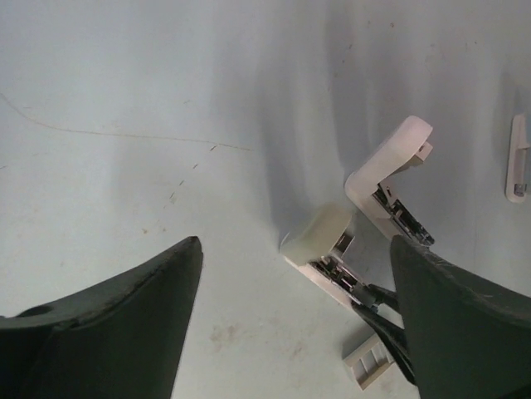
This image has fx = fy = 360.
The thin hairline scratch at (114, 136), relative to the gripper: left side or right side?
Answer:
Left.
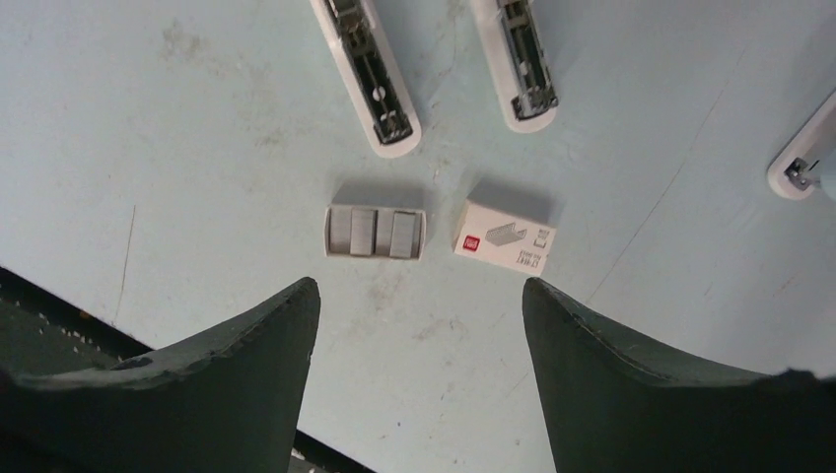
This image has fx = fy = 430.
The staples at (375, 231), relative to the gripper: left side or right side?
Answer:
Left.
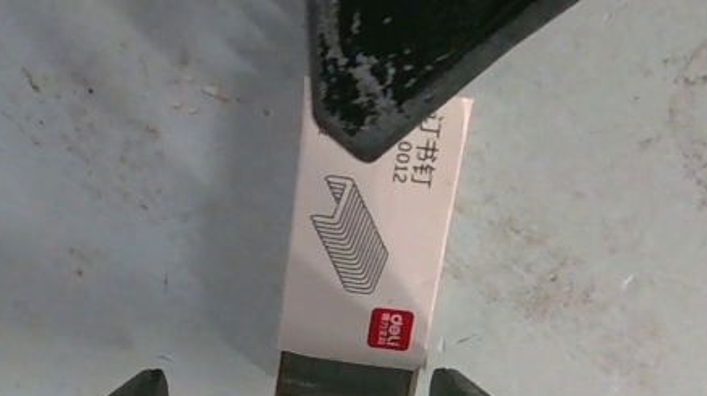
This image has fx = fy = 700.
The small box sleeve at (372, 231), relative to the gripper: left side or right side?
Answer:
Right.
